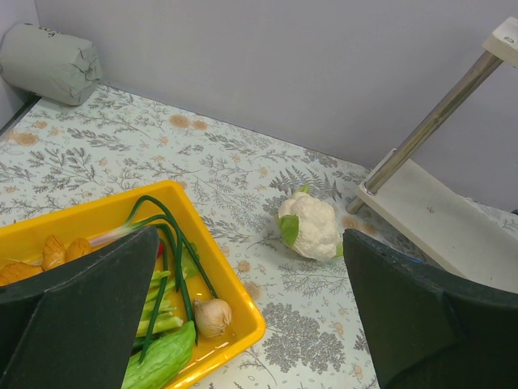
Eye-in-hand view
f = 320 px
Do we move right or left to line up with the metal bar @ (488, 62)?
Right
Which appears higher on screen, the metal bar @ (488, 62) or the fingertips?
The metal bar @ (488, 62)
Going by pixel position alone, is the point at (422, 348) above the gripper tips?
No
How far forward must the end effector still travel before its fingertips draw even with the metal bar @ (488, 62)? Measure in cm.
28.7 cm
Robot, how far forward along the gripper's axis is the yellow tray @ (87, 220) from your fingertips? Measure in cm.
14.8 cm
